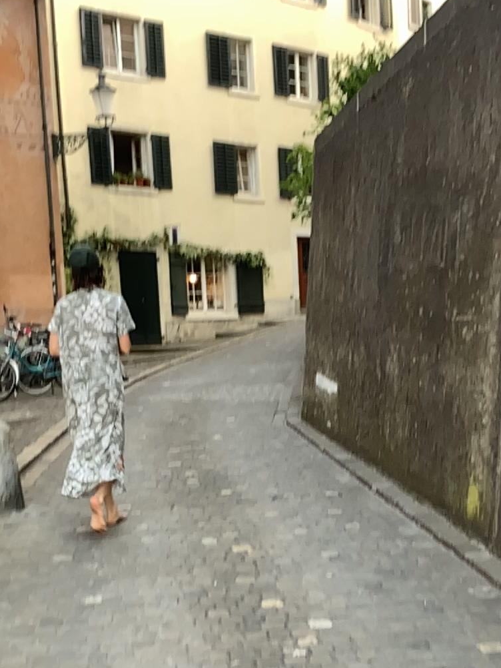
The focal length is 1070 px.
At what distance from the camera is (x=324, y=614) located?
4.51 meters

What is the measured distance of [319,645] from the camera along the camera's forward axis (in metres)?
4.13

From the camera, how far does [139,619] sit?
4.47 meters

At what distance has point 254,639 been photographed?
421cm
